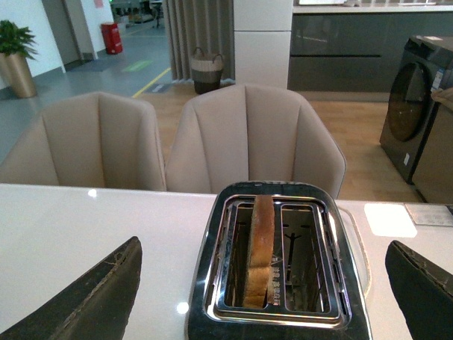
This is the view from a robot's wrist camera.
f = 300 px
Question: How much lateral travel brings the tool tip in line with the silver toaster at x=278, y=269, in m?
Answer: Approximately 0.029 meters right.

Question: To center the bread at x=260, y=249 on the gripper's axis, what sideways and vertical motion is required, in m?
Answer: Move the gripper 0.011 meters right and 0.114 meters down.

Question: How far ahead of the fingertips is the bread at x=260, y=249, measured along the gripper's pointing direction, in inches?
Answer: Around 4.9 inches forward.

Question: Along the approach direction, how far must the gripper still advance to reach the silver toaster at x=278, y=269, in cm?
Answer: 12.6 centimeters along the approach axis.

